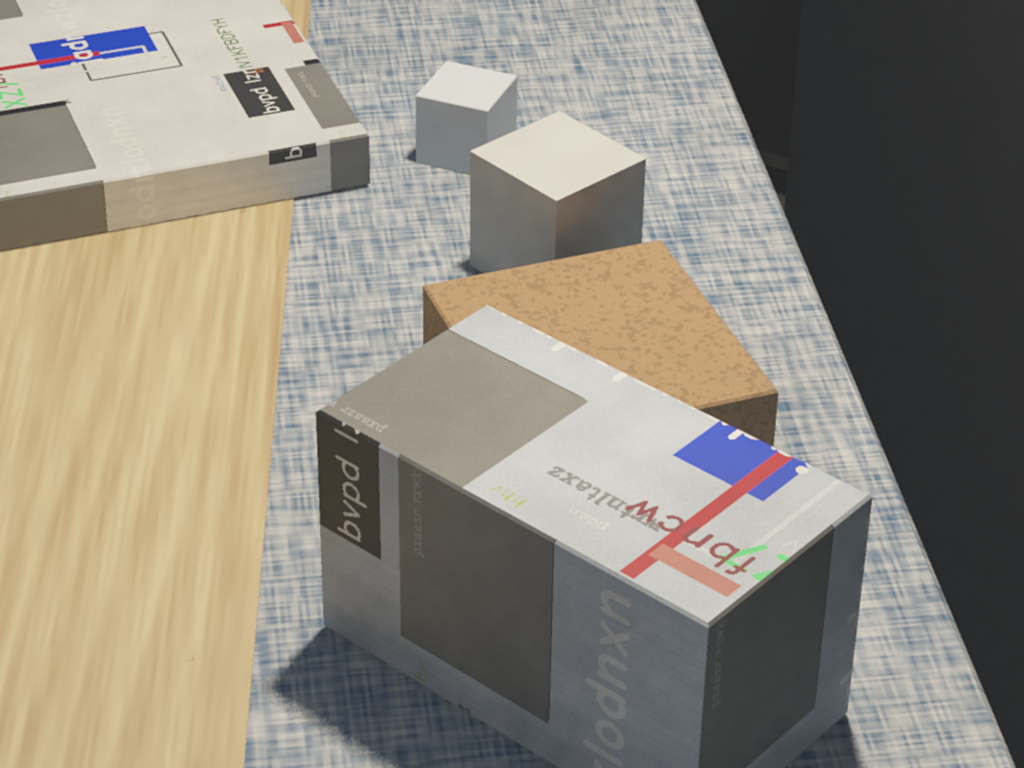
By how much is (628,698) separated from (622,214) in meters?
0.244

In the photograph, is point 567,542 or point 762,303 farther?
point 762,303

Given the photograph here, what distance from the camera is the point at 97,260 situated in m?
0.872

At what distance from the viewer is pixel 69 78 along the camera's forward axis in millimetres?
931

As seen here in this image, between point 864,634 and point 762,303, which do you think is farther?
point 762,303

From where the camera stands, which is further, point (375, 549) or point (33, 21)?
point (33, 21)

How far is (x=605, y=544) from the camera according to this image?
63.9 centimetres

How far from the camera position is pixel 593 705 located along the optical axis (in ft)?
2.159

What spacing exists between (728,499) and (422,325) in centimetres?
21.4

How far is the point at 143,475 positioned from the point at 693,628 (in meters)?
0.221

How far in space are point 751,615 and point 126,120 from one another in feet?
1.201

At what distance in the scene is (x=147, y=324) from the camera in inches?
33.16

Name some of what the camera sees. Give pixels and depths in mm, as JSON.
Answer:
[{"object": "box", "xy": [587, 556], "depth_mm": 635}]

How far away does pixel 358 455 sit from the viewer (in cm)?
67.8

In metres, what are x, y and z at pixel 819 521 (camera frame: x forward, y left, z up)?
(0.647, -0.075, -0.034)

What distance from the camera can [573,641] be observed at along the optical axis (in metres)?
0.652

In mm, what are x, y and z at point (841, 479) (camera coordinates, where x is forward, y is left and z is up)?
(782, -98, -28)

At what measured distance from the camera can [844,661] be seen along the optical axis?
0.684 metres
